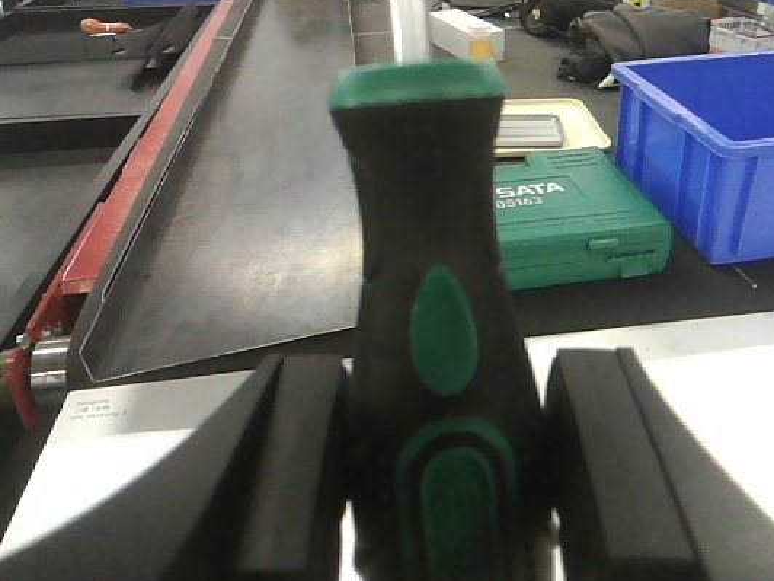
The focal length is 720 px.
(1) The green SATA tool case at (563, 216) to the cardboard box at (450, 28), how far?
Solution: 100.6 centimeters
